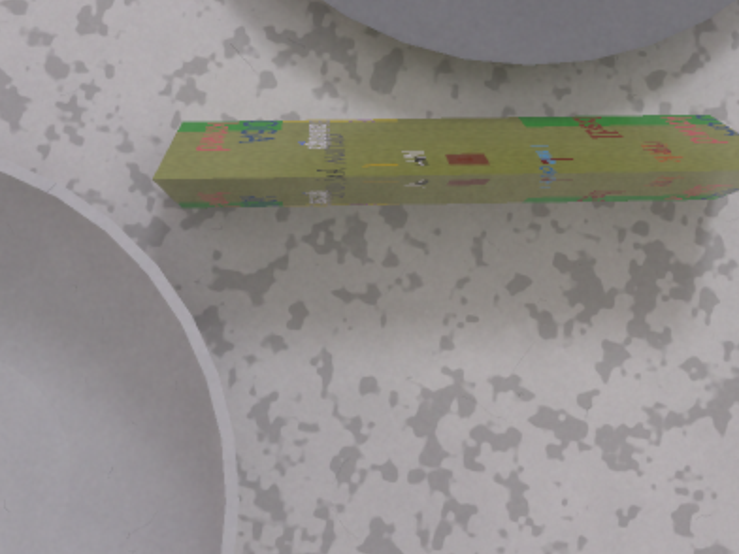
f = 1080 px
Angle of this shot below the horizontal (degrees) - 86 degrees
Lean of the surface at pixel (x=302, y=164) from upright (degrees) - 25 degrees
